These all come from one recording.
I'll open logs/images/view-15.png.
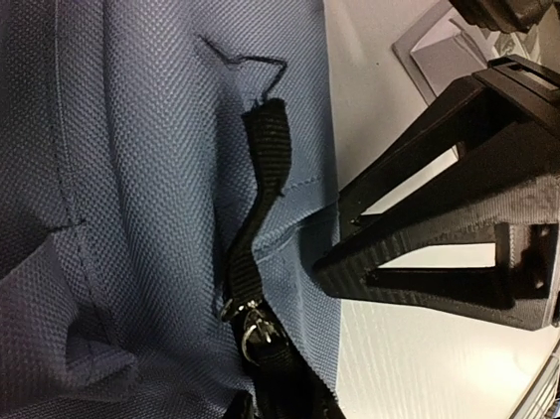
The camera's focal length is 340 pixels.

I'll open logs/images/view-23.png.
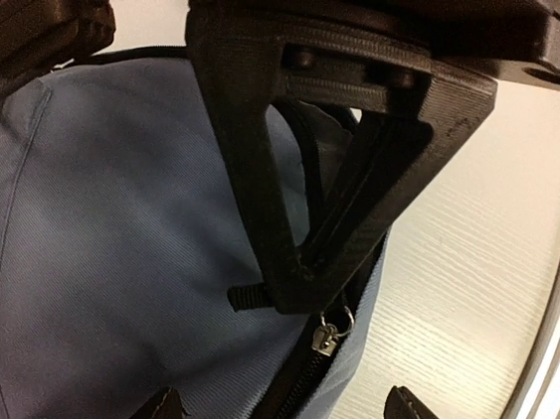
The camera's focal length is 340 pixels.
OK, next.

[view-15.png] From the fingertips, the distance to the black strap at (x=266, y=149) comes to 2.9 inches.
